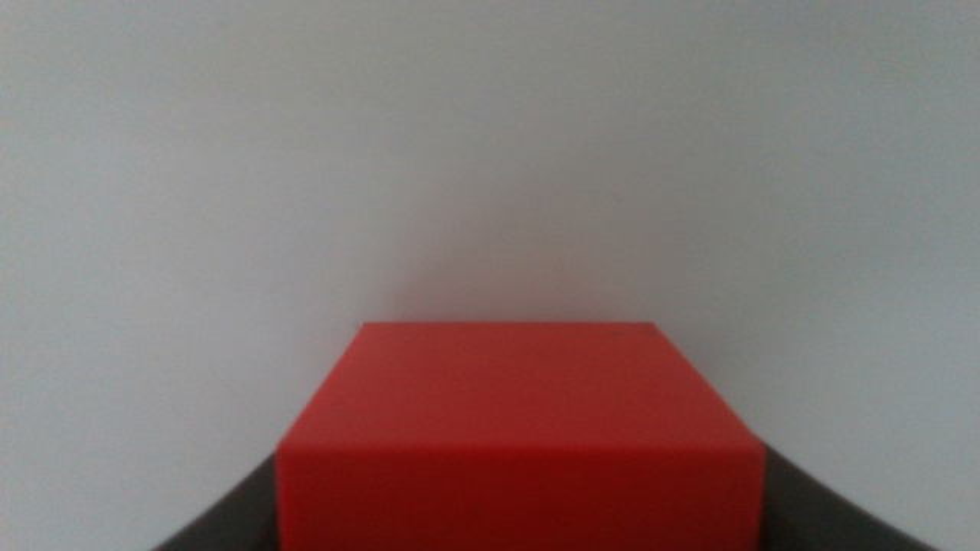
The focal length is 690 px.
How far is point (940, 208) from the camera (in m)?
0.140
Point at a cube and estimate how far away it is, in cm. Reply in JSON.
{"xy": [519, 436], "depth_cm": 8.5}
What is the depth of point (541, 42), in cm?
13.6
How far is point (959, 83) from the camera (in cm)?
13.7
